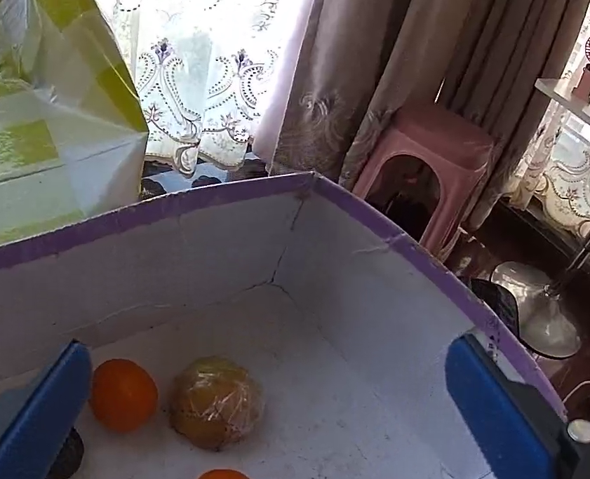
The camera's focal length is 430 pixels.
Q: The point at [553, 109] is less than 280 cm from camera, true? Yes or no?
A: Yes
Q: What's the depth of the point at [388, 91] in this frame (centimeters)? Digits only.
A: 100.5
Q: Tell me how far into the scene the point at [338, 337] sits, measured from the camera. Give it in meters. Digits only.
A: 0.332
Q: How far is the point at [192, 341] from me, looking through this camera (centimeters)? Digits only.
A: 30.7
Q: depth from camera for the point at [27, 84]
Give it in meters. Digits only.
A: 0.294
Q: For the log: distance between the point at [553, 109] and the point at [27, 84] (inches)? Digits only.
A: 58.5
